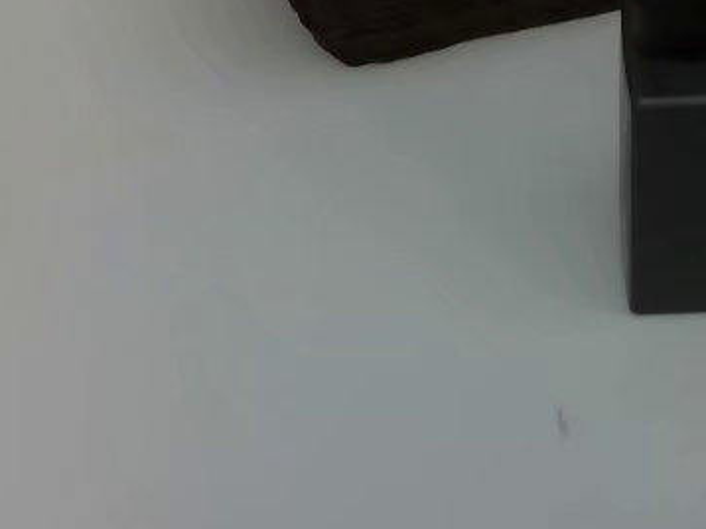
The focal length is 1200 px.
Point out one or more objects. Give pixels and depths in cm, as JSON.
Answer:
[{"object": "pump bottle", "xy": [689, 170], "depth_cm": 36.0}]

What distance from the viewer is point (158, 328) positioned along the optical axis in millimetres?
450

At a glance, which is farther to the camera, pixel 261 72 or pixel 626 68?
pixel 261 72

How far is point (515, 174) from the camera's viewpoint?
0.471 metres

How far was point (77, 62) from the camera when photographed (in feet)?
1.797

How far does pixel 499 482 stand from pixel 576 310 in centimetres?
7.4

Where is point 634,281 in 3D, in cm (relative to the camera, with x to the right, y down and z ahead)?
(9.6, 0.6, 40.6)

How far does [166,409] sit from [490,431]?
11.5 centimetres

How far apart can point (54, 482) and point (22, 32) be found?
23.8 cm

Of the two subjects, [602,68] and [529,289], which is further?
[602,68]

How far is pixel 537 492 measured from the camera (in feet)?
1.264

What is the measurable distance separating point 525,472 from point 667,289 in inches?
3.18

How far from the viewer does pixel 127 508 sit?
0.406 meters

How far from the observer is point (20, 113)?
0.533 m

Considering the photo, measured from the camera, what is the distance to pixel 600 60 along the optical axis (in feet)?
1.647

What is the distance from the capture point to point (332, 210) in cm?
47.3

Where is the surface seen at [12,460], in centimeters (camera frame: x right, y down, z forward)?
(-11.8, 6.8, 42.4)

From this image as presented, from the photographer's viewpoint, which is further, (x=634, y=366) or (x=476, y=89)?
(x=476, y=89)
